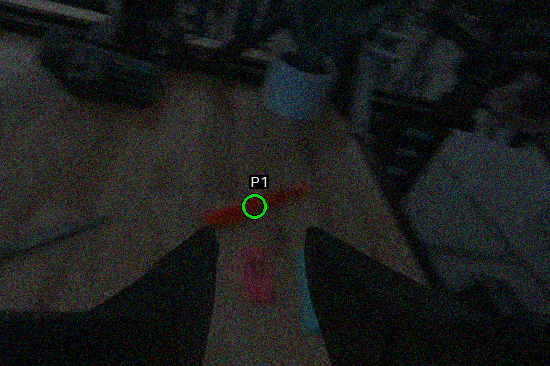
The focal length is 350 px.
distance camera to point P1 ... 35.3cm.
